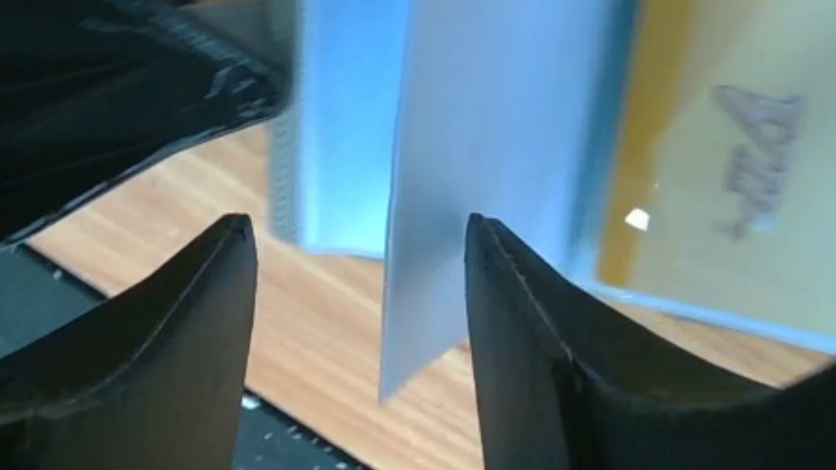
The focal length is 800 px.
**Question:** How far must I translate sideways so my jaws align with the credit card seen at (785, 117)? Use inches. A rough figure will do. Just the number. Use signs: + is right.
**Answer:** 3

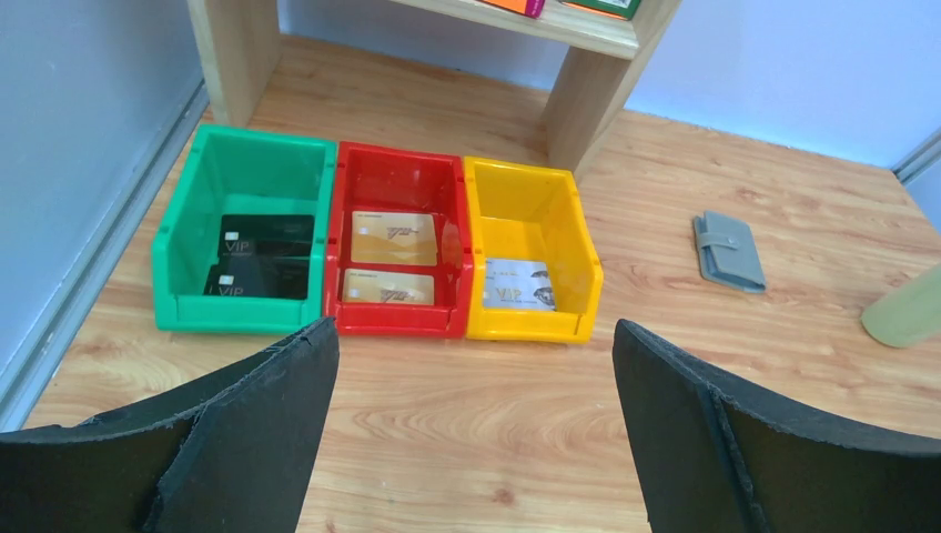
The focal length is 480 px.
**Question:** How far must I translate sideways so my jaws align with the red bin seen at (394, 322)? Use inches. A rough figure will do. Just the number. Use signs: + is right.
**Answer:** -3

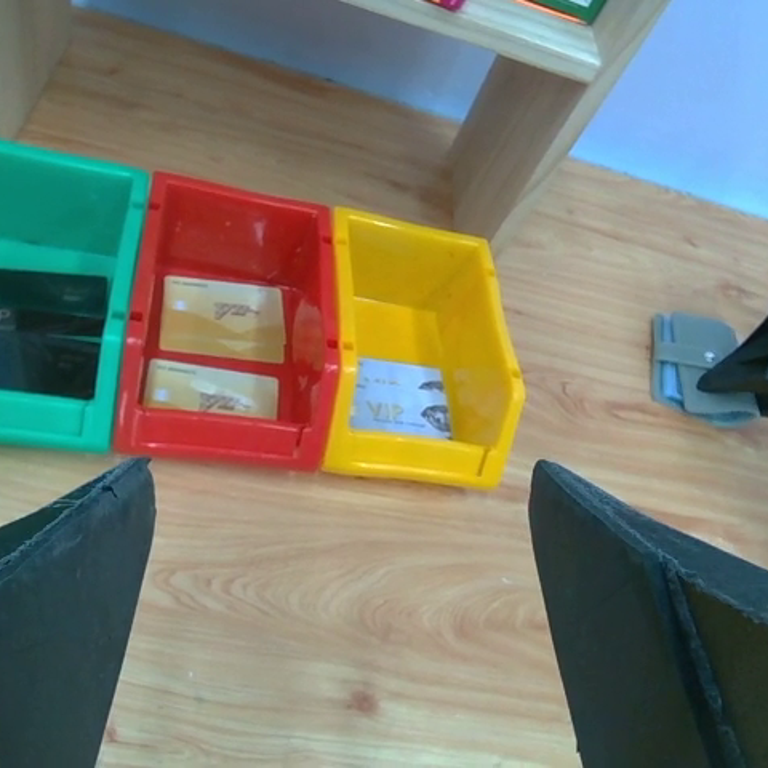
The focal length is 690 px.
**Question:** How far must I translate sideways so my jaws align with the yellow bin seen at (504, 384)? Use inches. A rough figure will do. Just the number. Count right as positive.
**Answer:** 4

